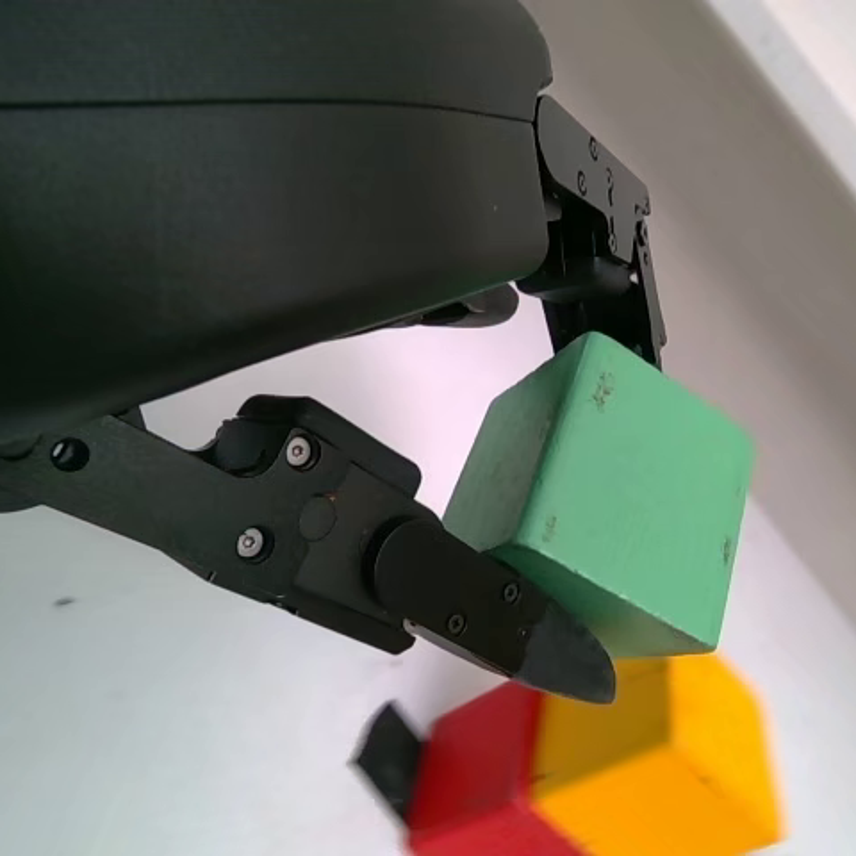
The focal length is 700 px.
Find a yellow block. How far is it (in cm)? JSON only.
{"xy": [657, 774], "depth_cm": 16.7}
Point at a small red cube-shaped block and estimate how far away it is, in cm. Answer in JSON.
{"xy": [471, 810], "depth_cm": 19.1}
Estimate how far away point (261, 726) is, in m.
0.193
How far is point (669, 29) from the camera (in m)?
0.508
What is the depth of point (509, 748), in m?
0.196
